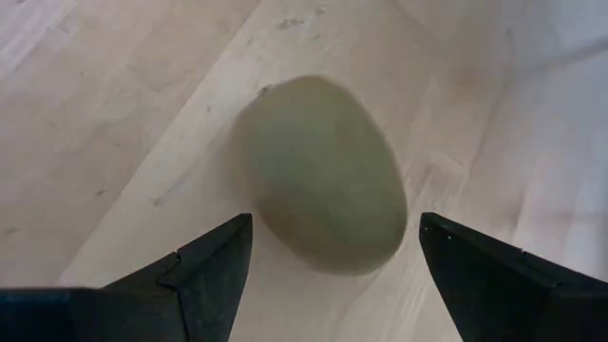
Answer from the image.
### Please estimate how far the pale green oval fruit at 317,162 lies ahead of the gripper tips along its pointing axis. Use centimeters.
3.2

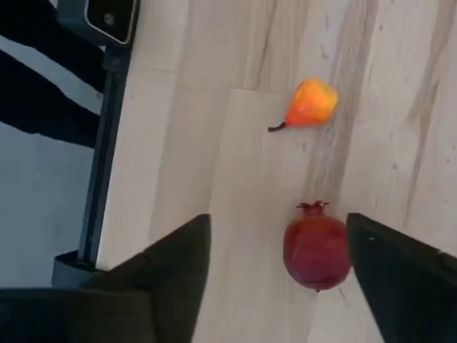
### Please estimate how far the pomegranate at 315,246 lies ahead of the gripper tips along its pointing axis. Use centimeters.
5.7

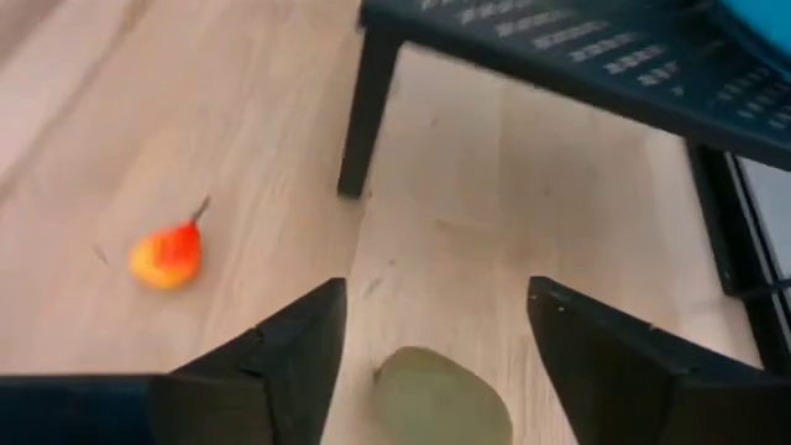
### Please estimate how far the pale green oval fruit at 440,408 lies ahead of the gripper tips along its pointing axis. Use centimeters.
4.1

